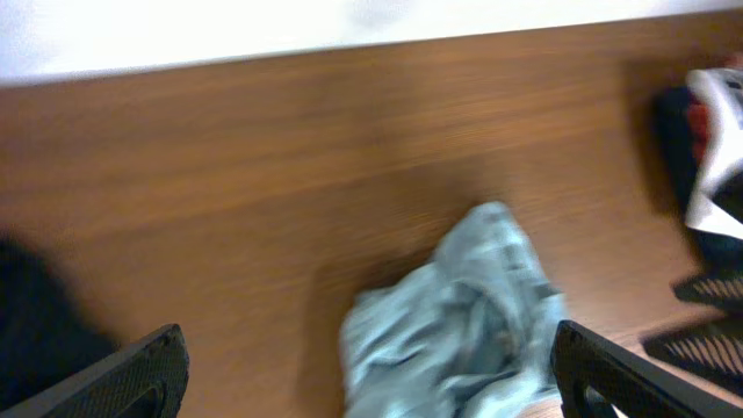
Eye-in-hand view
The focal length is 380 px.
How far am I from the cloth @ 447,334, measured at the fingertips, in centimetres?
25

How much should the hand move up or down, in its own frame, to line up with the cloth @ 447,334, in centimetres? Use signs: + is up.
-17

